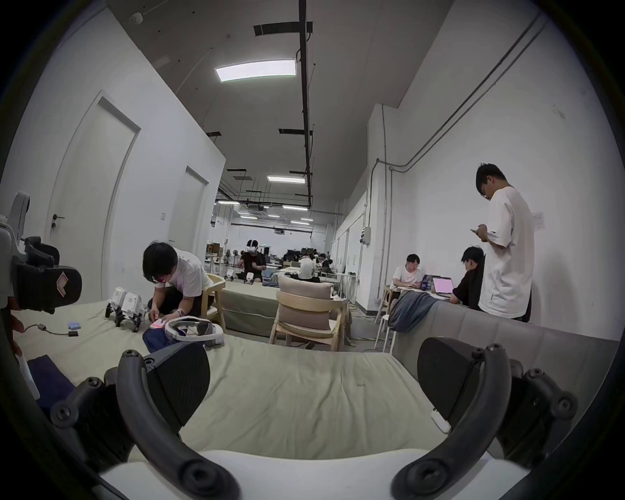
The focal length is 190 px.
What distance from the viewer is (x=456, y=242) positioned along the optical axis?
6.387ft

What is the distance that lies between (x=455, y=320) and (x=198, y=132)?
13.068 feet

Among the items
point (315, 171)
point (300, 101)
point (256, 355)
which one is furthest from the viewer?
point (315, 171)

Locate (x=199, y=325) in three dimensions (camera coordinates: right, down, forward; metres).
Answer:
(-0.593, 0.390, 0.806)

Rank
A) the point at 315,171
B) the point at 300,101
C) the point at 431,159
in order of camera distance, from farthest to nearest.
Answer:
the point at 315,171 > the point at 300,101 > the point at 431,159

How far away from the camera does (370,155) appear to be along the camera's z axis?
4.395 meters

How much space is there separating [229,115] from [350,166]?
5.150 m

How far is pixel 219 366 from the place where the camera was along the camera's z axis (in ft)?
1.981

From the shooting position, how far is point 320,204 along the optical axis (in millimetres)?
8279

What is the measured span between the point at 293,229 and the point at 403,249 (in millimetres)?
5192

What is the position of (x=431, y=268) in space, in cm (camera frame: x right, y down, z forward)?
(183.1, 27.3, 248.3)

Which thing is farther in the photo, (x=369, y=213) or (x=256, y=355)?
(x=369, y=213)

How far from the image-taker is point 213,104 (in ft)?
12.903

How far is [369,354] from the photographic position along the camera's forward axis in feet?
3.000

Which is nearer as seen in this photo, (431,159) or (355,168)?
(431,159)

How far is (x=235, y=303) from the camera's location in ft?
6.385

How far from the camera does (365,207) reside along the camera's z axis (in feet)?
14.867

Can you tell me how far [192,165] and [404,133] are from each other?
181.81 inches

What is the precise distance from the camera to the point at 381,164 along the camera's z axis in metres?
3.681

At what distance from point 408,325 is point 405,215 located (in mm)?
3314

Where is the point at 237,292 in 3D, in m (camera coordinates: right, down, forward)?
(-0.856, 0.475, 1.981)

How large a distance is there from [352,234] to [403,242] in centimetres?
241.1
